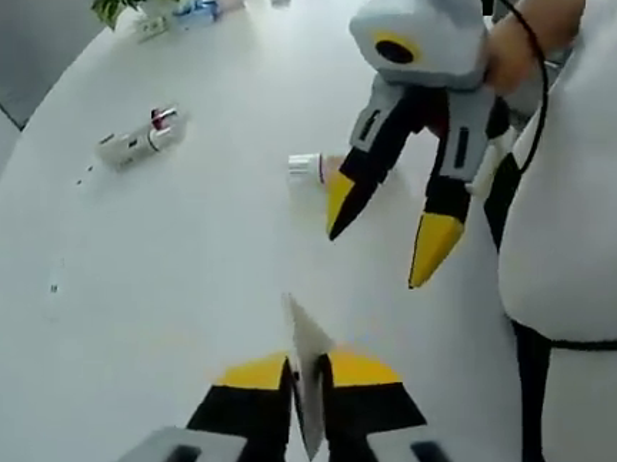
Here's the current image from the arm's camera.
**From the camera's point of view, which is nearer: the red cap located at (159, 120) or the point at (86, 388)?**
point at (86, 388)

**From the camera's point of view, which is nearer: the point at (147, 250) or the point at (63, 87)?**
point at (147, 250)

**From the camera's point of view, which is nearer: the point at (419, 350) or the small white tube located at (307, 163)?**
point at (419, 350)

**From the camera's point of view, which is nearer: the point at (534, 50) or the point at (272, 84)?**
point at (534, 50)

